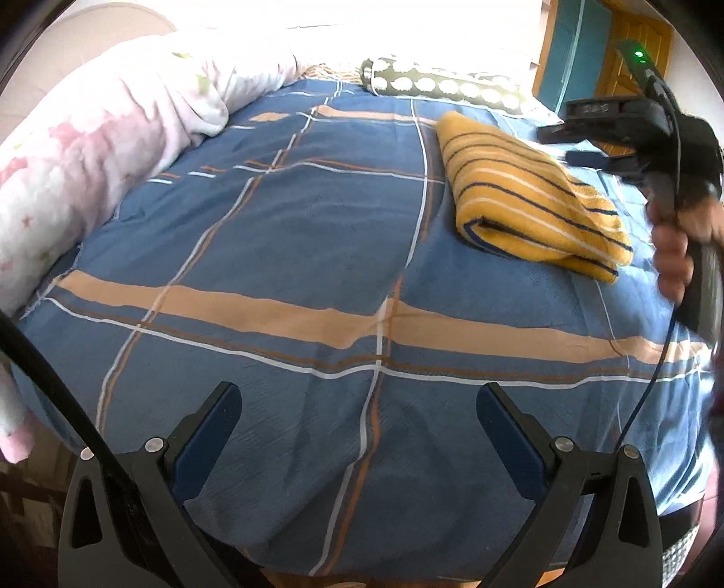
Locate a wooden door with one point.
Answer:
(642,40)

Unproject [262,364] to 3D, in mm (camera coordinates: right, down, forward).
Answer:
(-56, 35, 152)

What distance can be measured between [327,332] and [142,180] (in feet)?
1.139

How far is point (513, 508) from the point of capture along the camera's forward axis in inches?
4.16

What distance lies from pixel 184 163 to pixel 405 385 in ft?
1.273

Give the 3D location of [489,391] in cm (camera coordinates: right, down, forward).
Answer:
(5.1, 3.4, 9.7)

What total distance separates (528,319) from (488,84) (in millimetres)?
600

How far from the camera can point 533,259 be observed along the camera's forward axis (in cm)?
20.6

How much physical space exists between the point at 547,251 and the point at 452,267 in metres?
0.092

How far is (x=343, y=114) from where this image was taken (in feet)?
1.311

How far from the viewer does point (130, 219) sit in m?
0.234

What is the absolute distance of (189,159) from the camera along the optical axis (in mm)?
303

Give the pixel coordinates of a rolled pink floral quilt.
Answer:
(104, 149)

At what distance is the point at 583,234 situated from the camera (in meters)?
0.185

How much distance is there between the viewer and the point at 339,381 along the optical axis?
14.7 cm

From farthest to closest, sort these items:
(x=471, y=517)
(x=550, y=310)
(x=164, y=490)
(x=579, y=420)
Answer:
1. (x=550, y=310)
2. (x=579, y=420)
3. (x=471, y=517)
4. (x=164, y=490)

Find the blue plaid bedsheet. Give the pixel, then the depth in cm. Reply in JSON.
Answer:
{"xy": [289, 235], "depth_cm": 21.9}

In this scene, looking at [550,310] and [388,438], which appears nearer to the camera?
[388,438]

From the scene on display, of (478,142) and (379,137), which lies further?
(379,137)

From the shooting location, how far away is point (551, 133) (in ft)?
0.529
